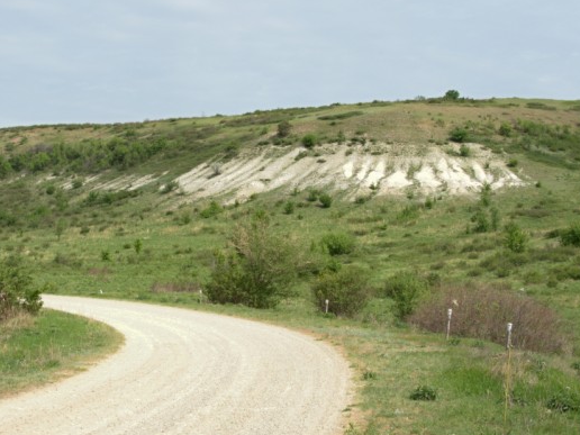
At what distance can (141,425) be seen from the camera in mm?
10746

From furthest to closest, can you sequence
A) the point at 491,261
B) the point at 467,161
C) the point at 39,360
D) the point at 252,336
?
the point at 467,161, the point at 491,261, the point at 252,336, the point at 39,360

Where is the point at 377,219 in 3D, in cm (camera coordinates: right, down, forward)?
(713, 20, 6464)

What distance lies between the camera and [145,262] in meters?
51.5

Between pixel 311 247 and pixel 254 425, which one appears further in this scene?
pixel 311 247

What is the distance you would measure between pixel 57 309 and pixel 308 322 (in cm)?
956

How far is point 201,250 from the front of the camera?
179ft

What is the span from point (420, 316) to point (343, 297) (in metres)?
4.56

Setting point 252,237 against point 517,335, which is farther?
point 252,237

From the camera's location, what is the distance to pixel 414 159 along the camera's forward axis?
79396 mm

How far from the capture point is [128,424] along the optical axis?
10769 millimetres

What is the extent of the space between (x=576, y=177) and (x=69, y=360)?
69.2m

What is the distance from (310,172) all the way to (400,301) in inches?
1856

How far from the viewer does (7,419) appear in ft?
35.0

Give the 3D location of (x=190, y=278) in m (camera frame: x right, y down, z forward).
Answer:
(-5.84, 3.57, 44.78)

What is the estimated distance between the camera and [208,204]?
73.3 metres

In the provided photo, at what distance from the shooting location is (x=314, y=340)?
22.5 meters

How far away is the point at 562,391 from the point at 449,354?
4729mm

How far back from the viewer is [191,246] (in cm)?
5606

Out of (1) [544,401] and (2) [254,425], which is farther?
(1) [544,401]

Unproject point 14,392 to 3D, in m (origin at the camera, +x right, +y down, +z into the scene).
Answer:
(-4.68, 2.98, 12.69)

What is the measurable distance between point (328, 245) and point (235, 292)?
18.1 metres

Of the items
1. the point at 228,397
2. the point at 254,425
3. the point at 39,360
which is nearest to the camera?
the point at 254,425
